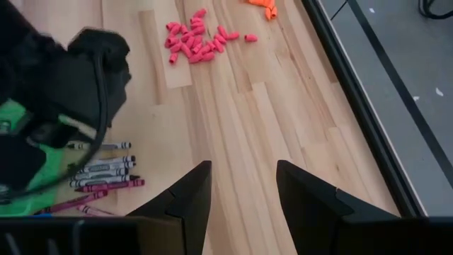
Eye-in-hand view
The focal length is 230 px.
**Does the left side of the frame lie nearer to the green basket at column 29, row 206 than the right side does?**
yes

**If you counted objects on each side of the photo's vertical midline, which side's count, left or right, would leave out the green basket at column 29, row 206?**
right

